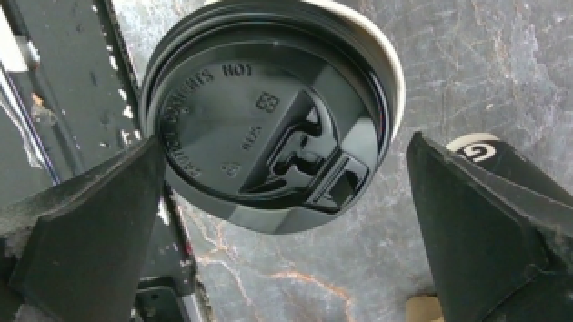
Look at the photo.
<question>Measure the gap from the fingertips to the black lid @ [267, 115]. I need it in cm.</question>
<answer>1.2 centimetres</answer>
